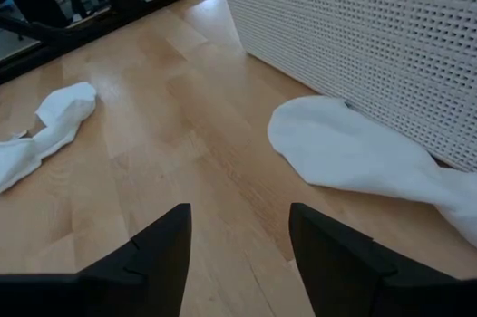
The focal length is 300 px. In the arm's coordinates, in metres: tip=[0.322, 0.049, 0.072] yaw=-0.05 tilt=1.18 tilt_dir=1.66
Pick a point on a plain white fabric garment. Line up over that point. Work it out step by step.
Plain white fabric garment: pixel (8, 159)
Going straight down, the gripper lands at: (276, 293)
Offset right in the picture ~ -0.255 m
Offset up in the picture ~ 0.158 m
Picture right, in the arm's axes = (cos(yaw), sin(yaw)) = (cos(-0.05), sin(-0.05)) = (0.999, -0.050)
Picture up, in the arm's axes = (-sin(yaw), cos(yaw)) = (0.050, 0.999)
Move = offset right * picture right + offset up * picture up = -0.255 * (0.999, -0.050) + 0.158 * (0.050, 0.999) = (-0.247, 0.171) m
New position = tip + move = (0.322, 0.049) + (-0.247, 0.171) = (0.075, 0.220) m
Length of the move = sqrt((-0.247)**2 + 0.171**2) = 0.300 m
Lined up already (within 0.02 m)? 0.300 >= 0.02, so no
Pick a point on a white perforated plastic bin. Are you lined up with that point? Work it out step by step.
White perforated plastic bin: pixel (400, 55)
Going straight down, the gripper lands at: (276, 293)
Offset right in the picture ~ 0.100 m
Offset up in the picture ~ 0.105 m
Picture right, in the arm's axes = (cos(yaw), sin(yaw)) = (cos(-0.05), sin(-0.05)) = (0.999, -0.050)
Picture up, in the arm's axes = (-sin(yaw), cos(yaw)) = (0.050, 0.999)
Move = offset right * picture right + offset up * picture up = 0.100 * (0.999, -0.050) + 0.105 * (0.050, 0.999) = (0.105, 0.100) m
New position = tip + move = (0.322, 0.049) + (0.105, 0.100) = (0.427, 0.149) m
Length of the move = sqrt(0.105**2 + 0.100**2) = 0.145 m
Lined up (within 0.02 m)? 0.145 >= 0.02, so no
